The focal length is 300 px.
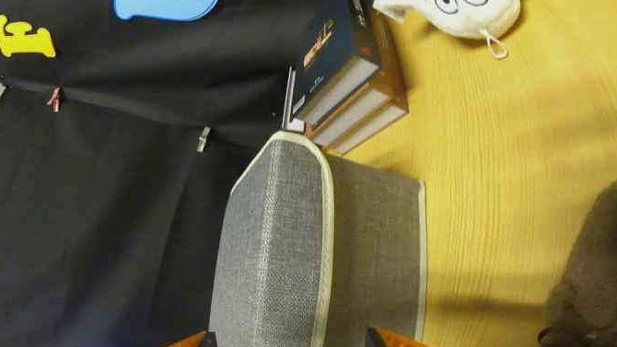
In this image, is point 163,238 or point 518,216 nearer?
point 518,216

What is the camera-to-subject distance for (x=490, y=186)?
25.2 centimetres

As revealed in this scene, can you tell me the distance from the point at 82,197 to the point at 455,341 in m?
1.280

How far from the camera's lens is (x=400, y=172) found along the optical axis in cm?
38.5

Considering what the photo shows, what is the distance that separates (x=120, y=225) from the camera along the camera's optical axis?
0.983 meters

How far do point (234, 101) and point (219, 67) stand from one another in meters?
0.187

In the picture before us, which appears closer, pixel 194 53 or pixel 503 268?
pixel 503 268

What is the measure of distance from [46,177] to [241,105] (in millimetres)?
904

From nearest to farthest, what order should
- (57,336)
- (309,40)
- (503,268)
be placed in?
1. (503,268)
2. (309,40)
3. (57,336)

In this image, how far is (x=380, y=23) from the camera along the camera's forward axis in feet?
1.518

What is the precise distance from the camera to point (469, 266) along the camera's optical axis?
0.801 feet

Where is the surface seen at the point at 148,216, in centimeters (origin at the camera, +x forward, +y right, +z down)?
(103.9, -61.6, 17.5)

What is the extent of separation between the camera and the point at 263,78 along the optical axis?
3.044ft

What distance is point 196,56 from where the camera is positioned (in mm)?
850

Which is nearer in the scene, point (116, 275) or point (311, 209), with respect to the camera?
point (311, 209)

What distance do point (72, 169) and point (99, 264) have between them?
472mm

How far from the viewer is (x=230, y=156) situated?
1.225 m

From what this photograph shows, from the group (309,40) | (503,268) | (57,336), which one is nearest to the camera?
(503,268)

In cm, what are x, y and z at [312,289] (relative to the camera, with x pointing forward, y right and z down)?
(20.9, 0.4, 9.8)

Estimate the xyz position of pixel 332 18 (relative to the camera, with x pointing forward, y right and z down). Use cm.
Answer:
(42.2, 4.1, -28.5)

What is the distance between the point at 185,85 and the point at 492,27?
0.990 m

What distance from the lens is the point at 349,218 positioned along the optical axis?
0.260 m
